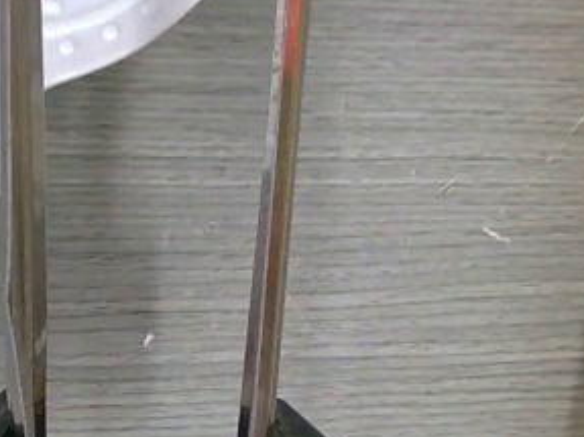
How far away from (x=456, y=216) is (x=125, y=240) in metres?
0.09

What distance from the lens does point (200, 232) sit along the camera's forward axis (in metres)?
0.20

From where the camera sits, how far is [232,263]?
0.20 meters

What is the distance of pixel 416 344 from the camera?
0.22 m

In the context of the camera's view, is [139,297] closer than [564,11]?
Yes

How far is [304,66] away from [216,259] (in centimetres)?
5.2

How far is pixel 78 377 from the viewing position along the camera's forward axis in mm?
197

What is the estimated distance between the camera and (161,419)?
20.4cm

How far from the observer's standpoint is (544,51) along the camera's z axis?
222 mm

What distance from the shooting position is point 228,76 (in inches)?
7.89

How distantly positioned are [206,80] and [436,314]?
87 mm

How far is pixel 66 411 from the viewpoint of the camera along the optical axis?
7.73 inches

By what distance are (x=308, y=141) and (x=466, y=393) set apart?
0.08 metres

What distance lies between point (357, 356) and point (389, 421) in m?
0.02

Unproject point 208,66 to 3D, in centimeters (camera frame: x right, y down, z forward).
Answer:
(-2.1, -3.7, 19.9)

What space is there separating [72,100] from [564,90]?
0.414ft

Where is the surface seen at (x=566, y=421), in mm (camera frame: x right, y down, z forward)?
(77, 58, 235)

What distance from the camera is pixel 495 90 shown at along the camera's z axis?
21.9 centimetres

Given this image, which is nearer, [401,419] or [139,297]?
[139,297]

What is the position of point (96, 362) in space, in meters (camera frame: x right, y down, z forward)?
(-0.050, 0.037, 0.198)
